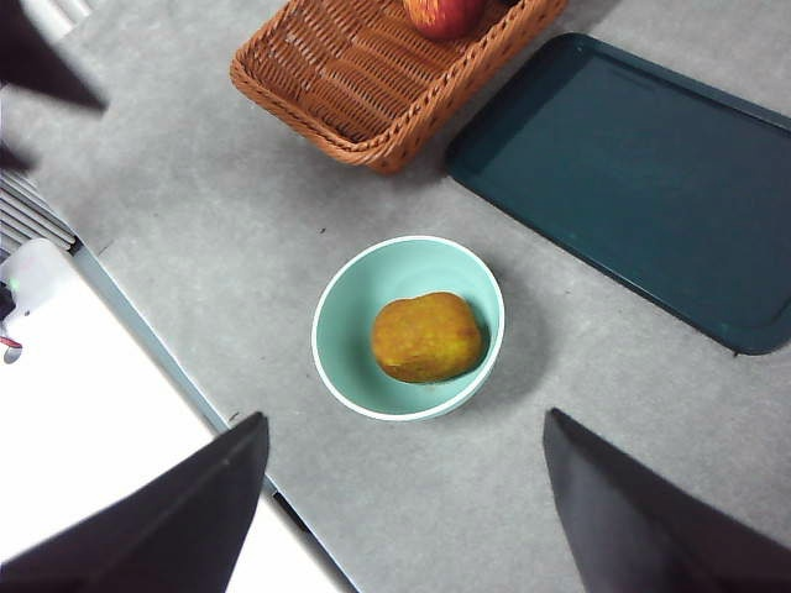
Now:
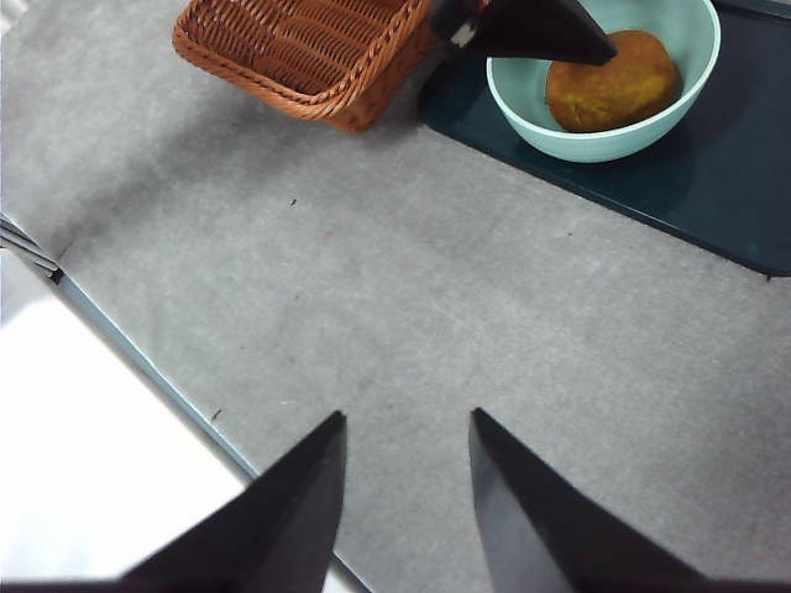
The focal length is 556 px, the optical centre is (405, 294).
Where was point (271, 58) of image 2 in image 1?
[315, 96]
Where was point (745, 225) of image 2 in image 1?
[721, 305]
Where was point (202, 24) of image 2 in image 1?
[258, 59]
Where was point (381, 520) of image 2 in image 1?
[373, 528]
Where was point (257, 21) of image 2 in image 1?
[307, 61]
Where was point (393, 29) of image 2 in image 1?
[432, 92]
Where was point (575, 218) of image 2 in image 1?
[573, 278]
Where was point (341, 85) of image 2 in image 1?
[381, 138]
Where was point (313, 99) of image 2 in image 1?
[354, 147]
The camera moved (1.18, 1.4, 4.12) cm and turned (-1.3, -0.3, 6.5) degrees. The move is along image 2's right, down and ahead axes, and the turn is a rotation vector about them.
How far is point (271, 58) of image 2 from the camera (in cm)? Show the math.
In image 1: (315, 96)
Lens distortion: small
With the camera's turn undone = (315, 96) rotated by (1.3, 0.3, -6.5) degrees = (295, 93)
Parallax in y = 93 - 58 = 35 px
Pixels from centre = 93 - 294 = -201 px
Depth = (focal length * move down - pixels from centre * move ahead) / parallax = (556 * 1.4 - (-201) * 4.12) / 35 = (778.4 - (-828.12)) / 35 = 1606.52 / 35 = 45.9 cm
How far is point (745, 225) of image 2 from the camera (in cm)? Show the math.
In image 1: (721, 305)
Lens distortion: small
With the camera's turn undone = (721, 305) rotated by (1.3, 0.3, -6.5) degrees = (724, 256)
Parallax in y = 256 - 225 = 31 px
Pixels from centre = 256 - 294 = -38 px
Depth = (focal length * move down - pixels from centre * move ahead) / parallax = (556 * 1.4 - (-38) * 4.12) / 31 = (778.4 - (-156.56)) / 31 = 934.96 / 31 = 30.2 cm
